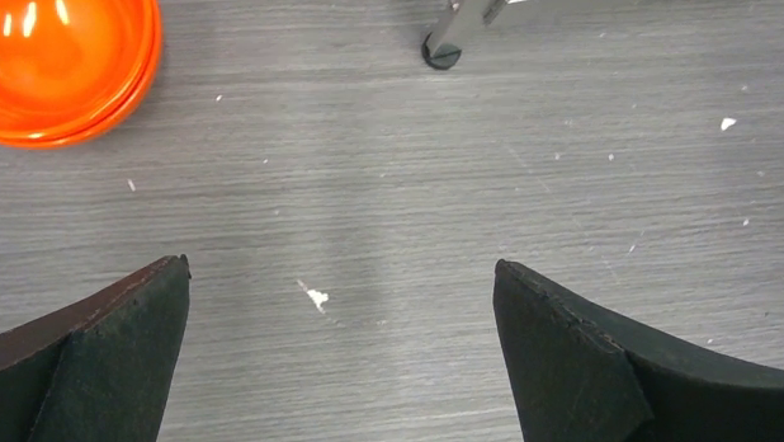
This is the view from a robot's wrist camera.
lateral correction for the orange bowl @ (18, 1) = 15.7cm to the left.
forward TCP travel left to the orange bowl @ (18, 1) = 16.3cm.
